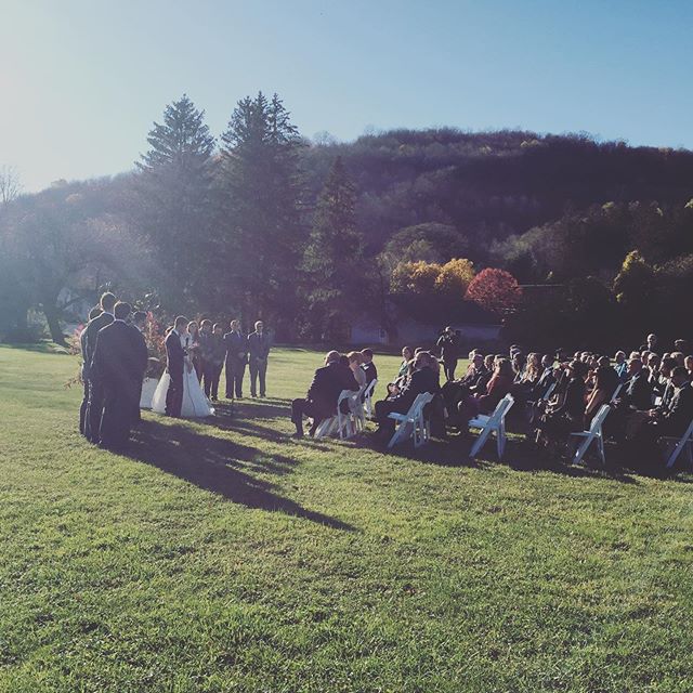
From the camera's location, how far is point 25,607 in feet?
13.3

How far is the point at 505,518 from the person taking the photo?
6.15 metres

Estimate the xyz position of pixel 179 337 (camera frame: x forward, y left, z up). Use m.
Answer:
(11.63, 2.85, 0.16)

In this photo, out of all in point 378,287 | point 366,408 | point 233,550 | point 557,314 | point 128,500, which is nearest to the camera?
point 233,550

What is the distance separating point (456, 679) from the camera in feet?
11.2

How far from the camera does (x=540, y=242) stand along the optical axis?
66625 millimetres

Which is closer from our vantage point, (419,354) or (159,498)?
(159,498)

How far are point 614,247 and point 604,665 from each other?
60.6 m

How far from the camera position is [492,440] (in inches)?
399

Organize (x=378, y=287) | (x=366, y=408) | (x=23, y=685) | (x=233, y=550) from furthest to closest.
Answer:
1. (x=378, y=287)
2. (x=366, y=408)
3. (x=233, y=550)
4. (x=23, y=685)

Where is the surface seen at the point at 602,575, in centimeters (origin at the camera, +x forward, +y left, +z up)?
(480, -180, -161)

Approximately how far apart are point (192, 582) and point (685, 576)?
11.2 feet

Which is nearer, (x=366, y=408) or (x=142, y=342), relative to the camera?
(x=142, y=342)

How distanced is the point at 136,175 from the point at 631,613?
46837 millimetres

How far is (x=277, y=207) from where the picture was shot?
148 feet

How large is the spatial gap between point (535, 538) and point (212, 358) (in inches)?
390

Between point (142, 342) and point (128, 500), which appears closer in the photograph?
point (128, 500)

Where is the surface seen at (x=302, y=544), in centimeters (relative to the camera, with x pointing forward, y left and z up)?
(526, 34, -152)

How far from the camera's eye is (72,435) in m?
9.98

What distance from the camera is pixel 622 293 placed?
40.1 m

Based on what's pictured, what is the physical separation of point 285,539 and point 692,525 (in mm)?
3618

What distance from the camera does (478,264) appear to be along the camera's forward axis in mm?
65125

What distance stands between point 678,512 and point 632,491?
0.85 metres
